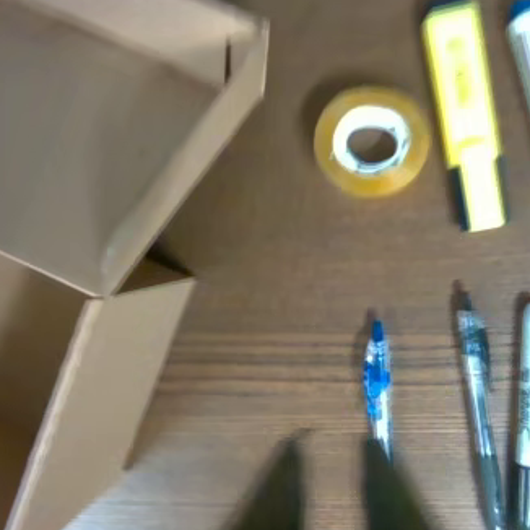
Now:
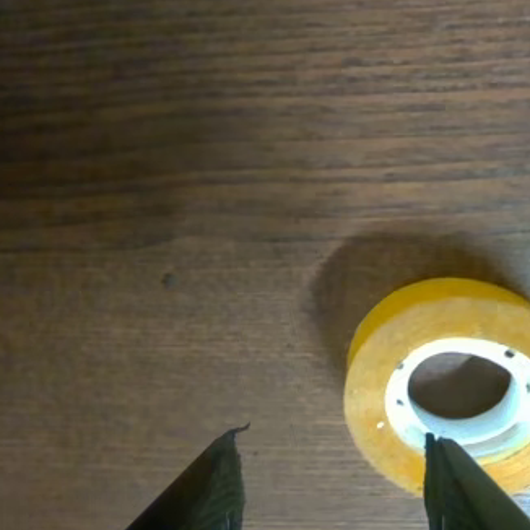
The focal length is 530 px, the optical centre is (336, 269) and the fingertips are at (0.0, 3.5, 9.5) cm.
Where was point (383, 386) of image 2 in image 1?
[331, 135]
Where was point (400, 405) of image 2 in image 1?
[342, 149]
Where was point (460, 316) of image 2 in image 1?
[366, 96]
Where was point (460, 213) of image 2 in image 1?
[370, 65]
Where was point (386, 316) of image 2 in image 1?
[330, 104]
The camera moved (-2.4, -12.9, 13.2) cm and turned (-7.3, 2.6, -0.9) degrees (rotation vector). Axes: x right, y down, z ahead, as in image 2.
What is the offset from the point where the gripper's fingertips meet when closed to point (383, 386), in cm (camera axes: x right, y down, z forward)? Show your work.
Same point in image 1: (331, 135)
Lens distortion: small
Without the rotation = (331, 135) rotated by (7.3, -2.6, 0.9) degrees = (309, 60)
Shift in y = 60 - 386 = -326 px
Pixels from centre = 60 - 269 = -209 px
Depth = (focal length * move down - pixels from centre * move ahead) / shift = (530 * (-12.9) - (-209) * 13.2) / (-326) = (-6837 - (-2758.8)) / (-326) = -4078.2 / (-326) = 12.5 cm
Right of the camera = (x - centre x) * depth / focal length = (383 - 336) * 12.5 / 530 = 1.1 cm
Down from the camera = (y - centre y) * depth / focal length = (386 - 269) * 12.5 / 530 = 2.8 cm
Offset = (right, down, depth) - fingertips = (1.1, 2.8, 12.5) - (0.0, 3.5, 9.5) = (1.1, -0.7, 3.0) cm
Between the fingers? no
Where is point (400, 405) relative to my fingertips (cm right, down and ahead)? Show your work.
Same point in image 1: (342, 149)
Lens distortion: small
Without the rotation = (342, 149) rotated by (7.3, -2.6, 0.9) degrees = (320, 75)
Shift in y = 75 - 405 = -330 px
Pixels from centre = 75 - 269 = -194 px
Depth = (focal length * move down - pixels from centre * move ahead) / shift = (530 * (-12.9) - (-194) * 13.2) / (-330) = (-6837 - (-2560.8)) / (-330) = -4276.2 / (-330) = 13.0 cm
Right of the camera = (x - centre x) * depth / focal length = (400 - 336) * 13.0 / 530 = 1.6 cm
Down from the camera = (y - centre y) * depth / focal length = (405 - 269) * 13.0 / 530 = 3.3 cm
Offset = (right, down, depth) - fingertips = (1.6, 3.3, 13.0) - (0.0, 3.5, 9.5) = (1.6, -0.2, 3.5) cm
Between the fingers? no
